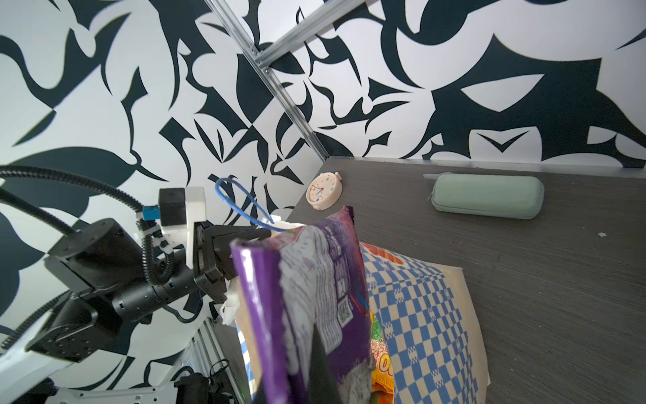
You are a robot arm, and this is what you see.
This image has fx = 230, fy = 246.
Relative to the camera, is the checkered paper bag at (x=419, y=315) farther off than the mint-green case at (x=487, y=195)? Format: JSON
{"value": false}
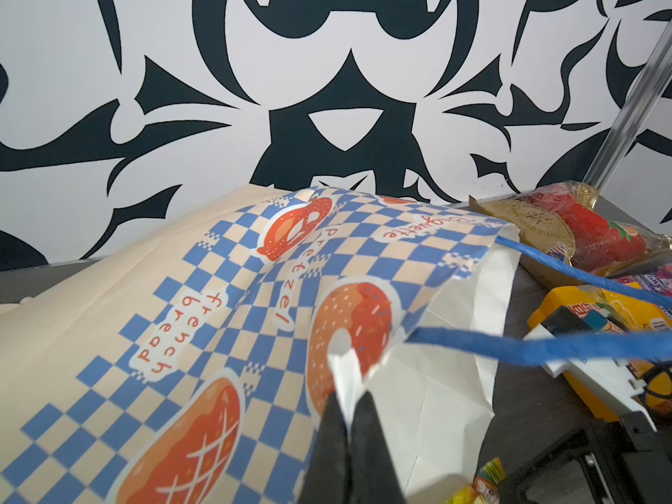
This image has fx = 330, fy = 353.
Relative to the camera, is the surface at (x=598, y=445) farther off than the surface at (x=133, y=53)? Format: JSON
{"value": false}
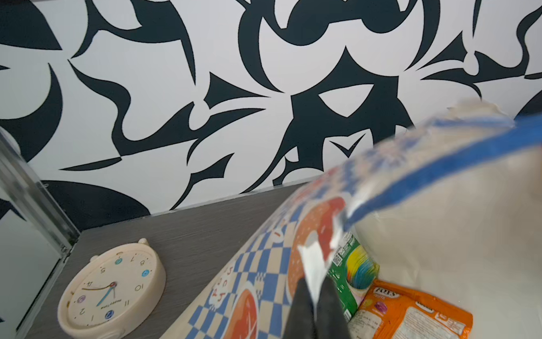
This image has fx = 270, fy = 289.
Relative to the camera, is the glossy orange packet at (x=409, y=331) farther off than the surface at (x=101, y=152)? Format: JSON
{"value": false}
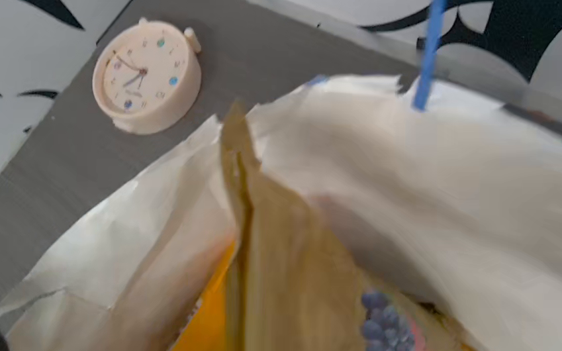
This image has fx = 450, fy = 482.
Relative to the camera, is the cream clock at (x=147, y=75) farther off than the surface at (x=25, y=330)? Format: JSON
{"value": true}
